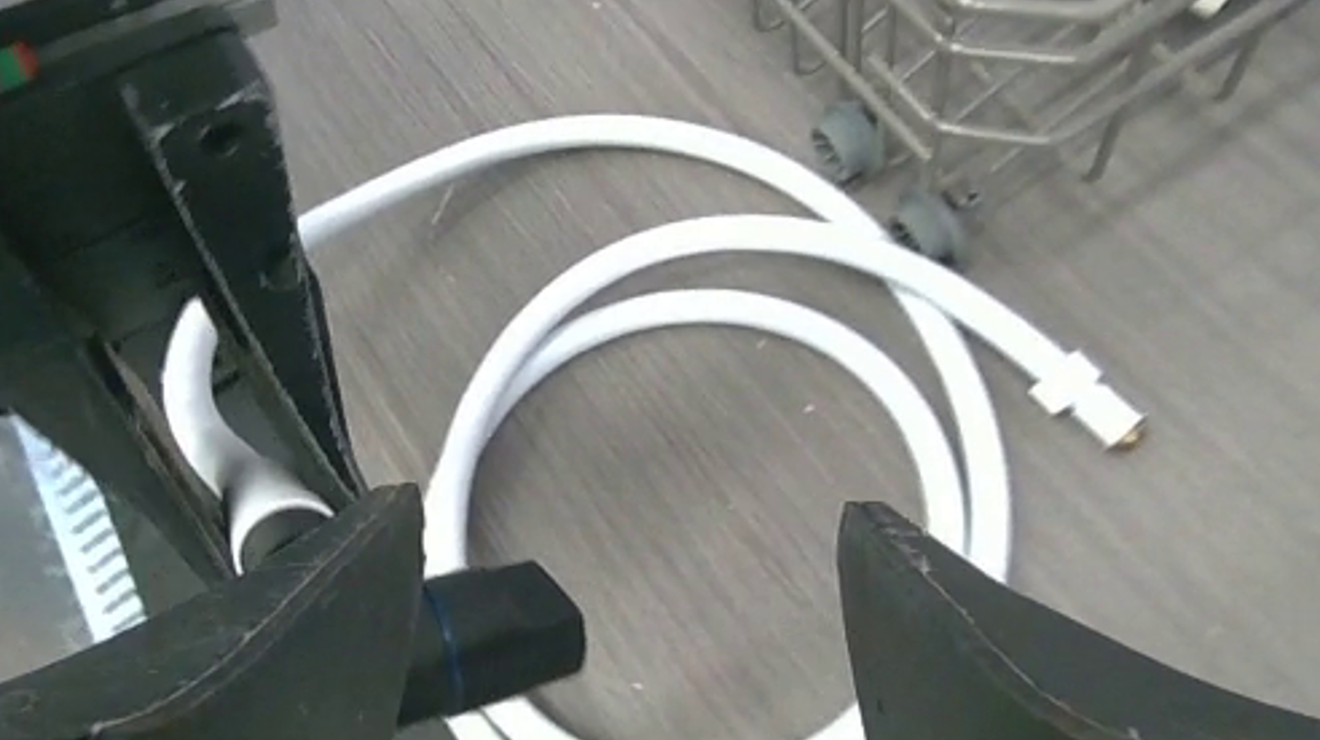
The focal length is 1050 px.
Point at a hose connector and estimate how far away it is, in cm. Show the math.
Location: (1074, 387)
Edge pixels: (1054, 371), (1130, 447)
Span in pixels = √((1130 − 1054)² + (447 − 371)²) = 107 px
Real span ≈ 3.7 cm
Depth = focal length × real span ÷ span in pixels = 1050 × 3.7 ÷ 107 = 36.3 cm
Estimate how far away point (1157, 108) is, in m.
0.426
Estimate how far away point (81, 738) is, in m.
0.063
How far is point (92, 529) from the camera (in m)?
0.462
